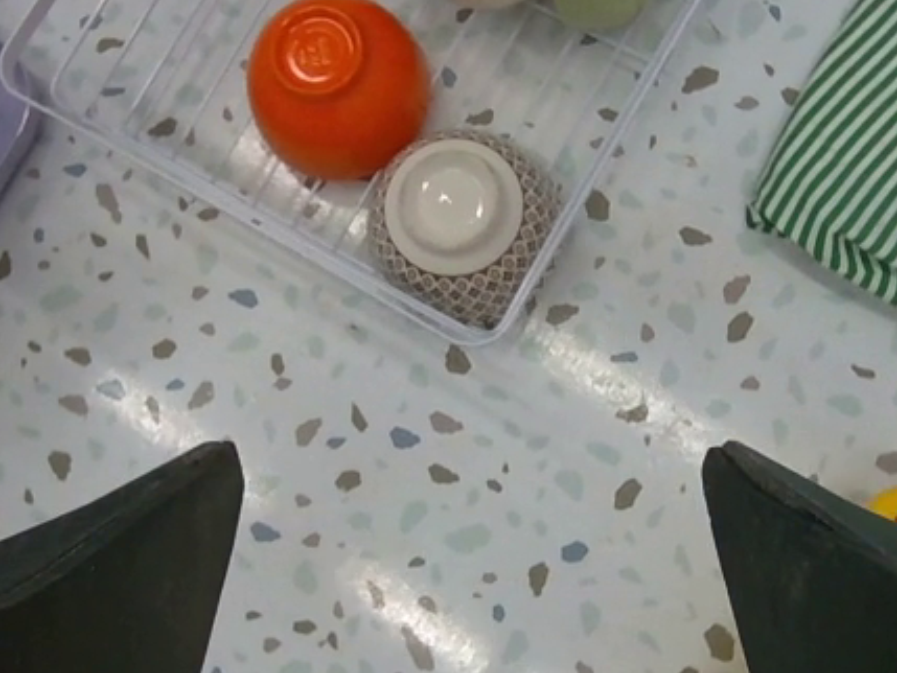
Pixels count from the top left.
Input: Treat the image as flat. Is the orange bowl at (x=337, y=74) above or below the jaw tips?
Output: above
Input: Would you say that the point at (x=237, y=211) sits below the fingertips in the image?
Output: no
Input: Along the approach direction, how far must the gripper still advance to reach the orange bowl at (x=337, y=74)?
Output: 12.7 inches
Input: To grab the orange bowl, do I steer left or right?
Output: left
